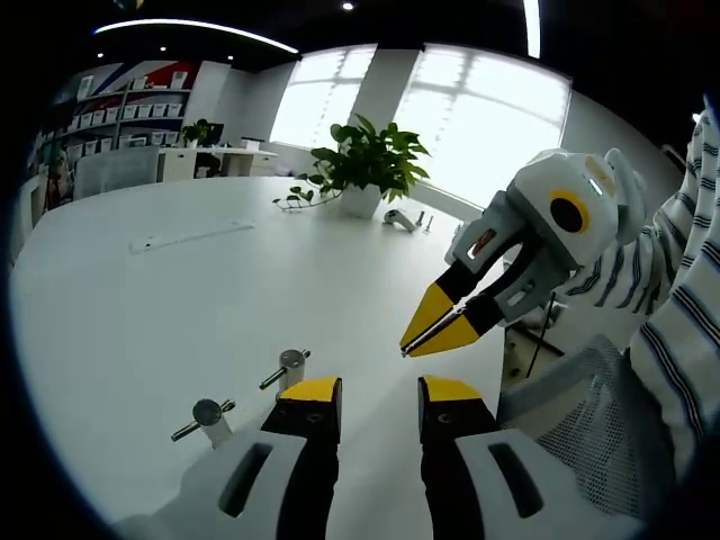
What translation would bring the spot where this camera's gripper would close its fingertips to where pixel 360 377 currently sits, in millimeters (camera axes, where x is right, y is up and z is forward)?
(-19, -52, 124)

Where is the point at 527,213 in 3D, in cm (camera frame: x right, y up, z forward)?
(10.1, 4.1, 13.1)

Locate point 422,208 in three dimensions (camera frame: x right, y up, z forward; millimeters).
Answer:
(331, 459, 1600)

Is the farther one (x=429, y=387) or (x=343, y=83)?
(x=343, y=83)

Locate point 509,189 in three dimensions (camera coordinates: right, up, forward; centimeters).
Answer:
(9.1, 5.8, 13.6)

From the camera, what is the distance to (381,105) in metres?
2.299

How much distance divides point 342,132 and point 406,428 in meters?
0.818

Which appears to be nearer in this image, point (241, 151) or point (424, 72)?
point (424, 72)

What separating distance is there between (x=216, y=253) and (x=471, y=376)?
0.449 meters

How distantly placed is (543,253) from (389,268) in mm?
394

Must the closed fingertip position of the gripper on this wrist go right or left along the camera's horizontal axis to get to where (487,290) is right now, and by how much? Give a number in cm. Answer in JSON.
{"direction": "right", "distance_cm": 7.2}

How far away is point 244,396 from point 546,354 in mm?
2498

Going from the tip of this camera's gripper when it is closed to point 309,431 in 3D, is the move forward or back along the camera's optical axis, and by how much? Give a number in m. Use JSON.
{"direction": "back", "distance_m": 0.052}

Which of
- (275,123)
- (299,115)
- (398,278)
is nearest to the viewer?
(398,278)

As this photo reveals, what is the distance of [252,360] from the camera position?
0.686 ft

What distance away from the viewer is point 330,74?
2585 millimetres

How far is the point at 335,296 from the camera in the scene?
36.2 centimetres

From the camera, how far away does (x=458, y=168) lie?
7.029 feet

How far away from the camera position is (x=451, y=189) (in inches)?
88.16

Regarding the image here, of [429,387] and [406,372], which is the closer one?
[429,387]

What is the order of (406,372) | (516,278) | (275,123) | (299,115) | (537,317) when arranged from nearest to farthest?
1. (516,278)
2. (406,372)
3. (537,317)
4. (299,115)
5. (275,123)

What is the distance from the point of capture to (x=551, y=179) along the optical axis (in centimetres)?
9.2

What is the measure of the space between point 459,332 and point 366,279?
1.008ft

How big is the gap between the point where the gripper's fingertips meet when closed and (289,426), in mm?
62

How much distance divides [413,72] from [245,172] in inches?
98.59

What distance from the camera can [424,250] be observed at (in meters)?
0.726

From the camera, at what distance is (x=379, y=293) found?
411 millimetres
